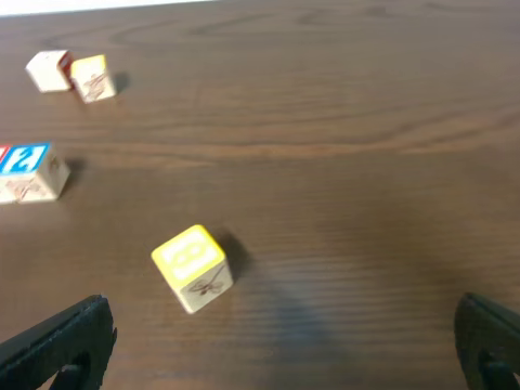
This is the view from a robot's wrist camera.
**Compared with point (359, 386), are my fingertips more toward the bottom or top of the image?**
The fingertips are nearer the top of the image than point (359, 386).

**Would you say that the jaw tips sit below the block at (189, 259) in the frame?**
Yes.

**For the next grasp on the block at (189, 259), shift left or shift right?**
Going by the photo, left.

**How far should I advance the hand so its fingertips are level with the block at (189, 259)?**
Around 3.1 inches to go.

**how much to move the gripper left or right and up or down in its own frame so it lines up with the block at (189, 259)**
It's 1.8 inches left and 1.4 inches down in the gripper's frame.

